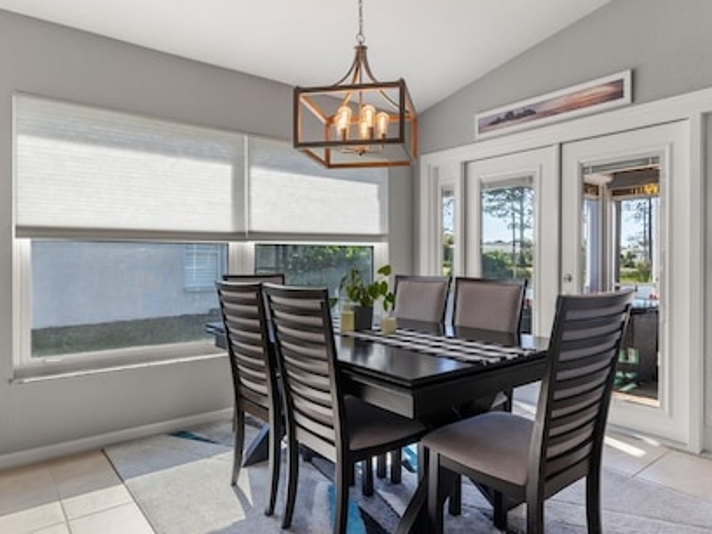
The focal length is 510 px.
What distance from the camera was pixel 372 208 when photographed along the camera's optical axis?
453 cm

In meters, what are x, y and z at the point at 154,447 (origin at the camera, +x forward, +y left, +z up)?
(3.16, 1.23, -1.11)

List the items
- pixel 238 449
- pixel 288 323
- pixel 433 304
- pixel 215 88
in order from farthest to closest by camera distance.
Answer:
1. pixel 215 88
2. pixel 433 304
3. pixel 238 449
4. pixel 288 323

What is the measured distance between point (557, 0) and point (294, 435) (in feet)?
10.1

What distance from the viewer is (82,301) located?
326 cm

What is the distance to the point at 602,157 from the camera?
11.0 ft

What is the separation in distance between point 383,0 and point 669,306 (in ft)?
8.44

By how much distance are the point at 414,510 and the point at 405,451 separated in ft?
4.15

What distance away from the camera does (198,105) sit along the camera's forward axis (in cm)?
358

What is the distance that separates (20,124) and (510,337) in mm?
2932

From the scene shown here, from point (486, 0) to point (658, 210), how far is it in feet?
5.61

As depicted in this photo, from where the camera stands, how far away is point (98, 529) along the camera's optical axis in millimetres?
2235

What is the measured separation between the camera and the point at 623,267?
3.33 m

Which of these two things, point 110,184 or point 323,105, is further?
point 323,105

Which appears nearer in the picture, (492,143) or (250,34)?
(250,34)

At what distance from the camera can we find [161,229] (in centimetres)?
343

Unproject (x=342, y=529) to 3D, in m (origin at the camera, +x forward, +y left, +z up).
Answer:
(1.85, 0.04, -0.97)

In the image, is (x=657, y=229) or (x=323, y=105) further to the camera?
(x=323, y=105)

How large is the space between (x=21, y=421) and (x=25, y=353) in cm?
38

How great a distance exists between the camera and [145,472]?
2.81 meters

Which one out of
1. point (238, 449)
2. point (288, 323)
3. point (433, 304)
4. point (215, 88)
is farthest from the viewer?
point (215, 88)

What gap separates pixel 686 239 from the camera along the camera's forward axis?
117 inches

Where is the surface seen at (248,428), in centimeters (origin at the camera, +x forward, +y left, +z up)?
(348, 72, -111)
